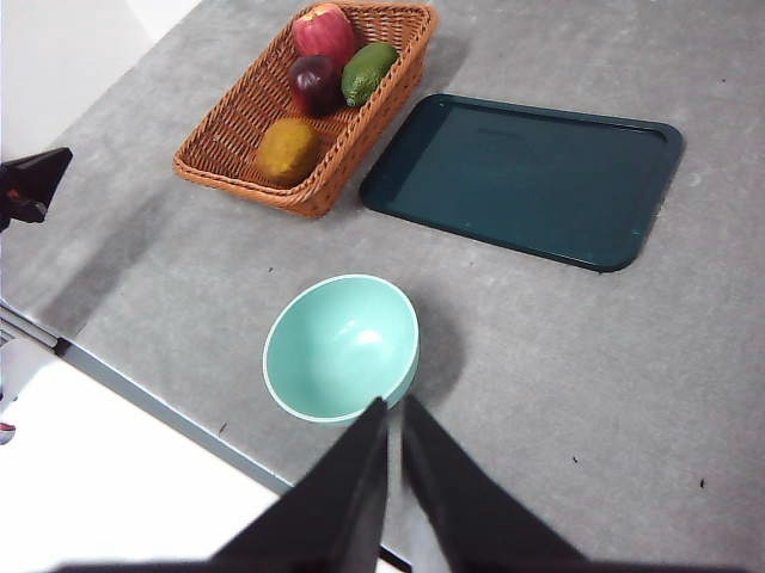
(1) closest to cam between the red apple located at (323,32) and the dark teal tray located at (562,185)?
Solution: dark teal tray
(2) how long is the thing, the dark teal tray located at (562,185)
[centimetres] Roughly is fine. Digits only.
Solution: 27
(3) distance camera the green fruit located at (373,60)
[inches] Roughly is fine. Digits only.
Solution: 22
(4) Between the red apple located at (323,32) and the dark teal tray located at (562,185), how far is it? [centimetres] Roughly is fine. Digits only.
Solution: 32
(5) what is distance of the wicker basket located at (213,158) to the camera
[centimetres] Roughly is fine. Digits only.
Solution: 59
